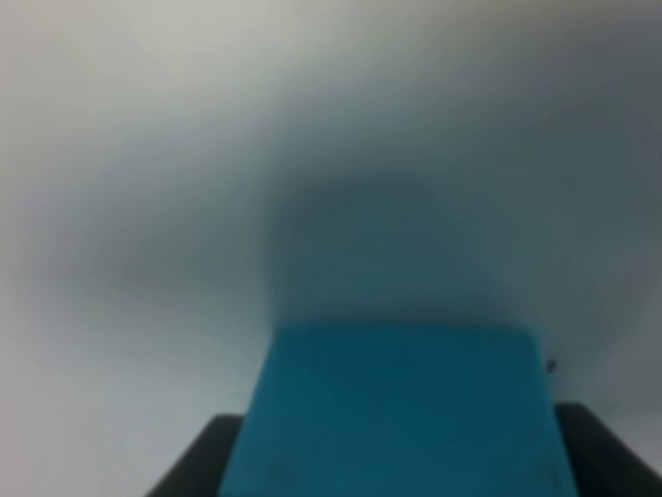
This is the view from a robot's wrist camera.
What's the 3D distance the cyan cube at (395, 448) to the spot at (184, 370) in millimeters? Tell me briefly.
The cyan cube at (395, 448) and the spot at (184, 370) sit about 42 millimetres from each other.

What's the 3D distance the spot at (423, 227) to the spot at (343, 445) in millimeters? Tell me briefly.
The spot at (423, 227) and the spot at (343, 445) sit about 34 millimetres from each other.

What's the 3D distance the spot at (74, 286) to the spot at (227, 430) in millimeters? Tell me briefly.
The spot at (74, 286) and the spot at (227, 430) sit about 32 millimetres from each other.

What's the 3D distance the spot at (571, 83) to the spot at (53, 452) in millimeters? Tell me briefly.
The spot at (571, 83) and the spot at (53, 452) sit about 102 millimetres from each other.

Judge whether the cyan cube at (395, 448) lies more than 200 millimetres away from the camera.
no

